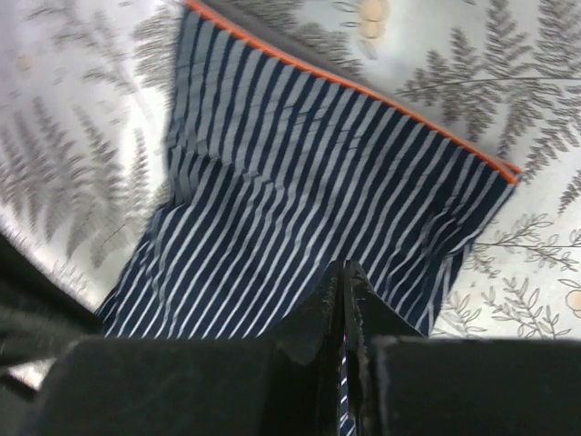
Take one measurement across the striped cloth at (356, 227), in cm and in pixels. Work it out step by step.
Physical span ~ 15.3 cm
Endpoints: (169, 174), (462, 258)
Span in the image = sqrt((462 - 169)**2 + (258 - 174)**2) = 305 px
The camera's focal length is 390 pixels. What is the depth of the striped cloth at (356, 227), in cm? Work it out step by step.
Depth = focal length * physical span / span in the image = 390 * 15.3 / 305 = 19.6 cm
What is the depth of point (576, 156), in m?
0.153
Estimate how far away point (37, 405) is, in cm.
3.1
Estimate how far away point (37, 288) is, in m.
0.193
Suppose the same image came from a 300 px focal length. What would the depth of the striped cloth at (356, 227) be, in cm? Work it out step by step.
Depth = focal length * physical span / span in the image = 300 * 15.3 / 305 = 15.0 cm
